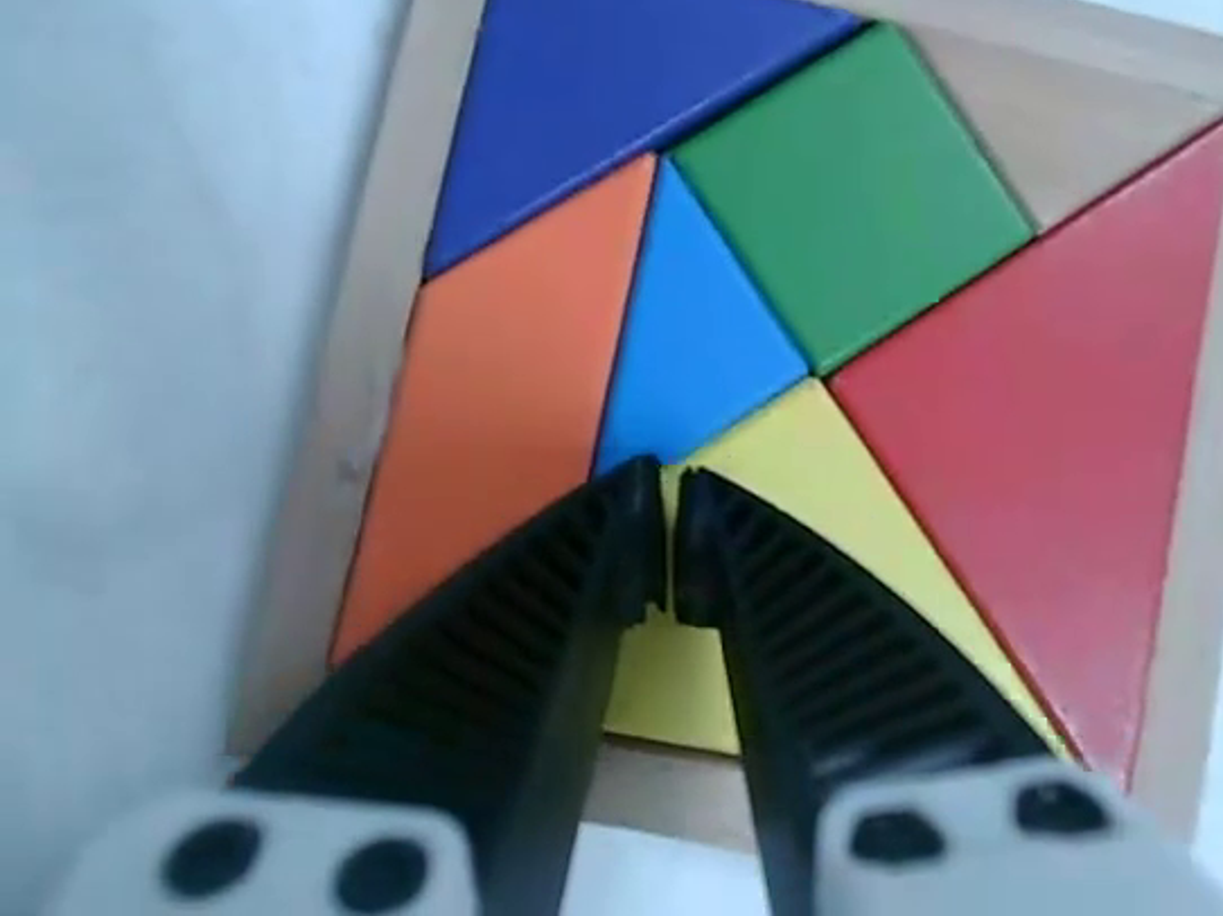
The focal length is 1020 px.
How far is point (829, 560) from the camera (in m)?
0.111
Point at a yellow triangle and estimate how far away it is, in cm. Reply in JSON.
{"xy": [836, 488], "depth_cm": 13.7}
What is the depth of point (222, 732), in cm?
12.8
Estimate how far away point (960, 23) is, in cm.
14.2
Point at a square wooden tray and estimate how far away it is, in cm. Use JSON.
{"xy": [1219, 400], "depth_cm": 14.1}
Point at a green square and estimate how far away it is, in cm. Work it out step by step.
Location: (856, 197)
Opposite edges: (780, 84), (926, 307)
Size in the image = √((926 − 780)² + (307 − 84)²) = 267 px
Physical size ≈ 3.6 cm
Distance from the camera = focal length × physical size ÷ size in the image = 1020 × 3.6 ÷ 267 = 13.8 cm
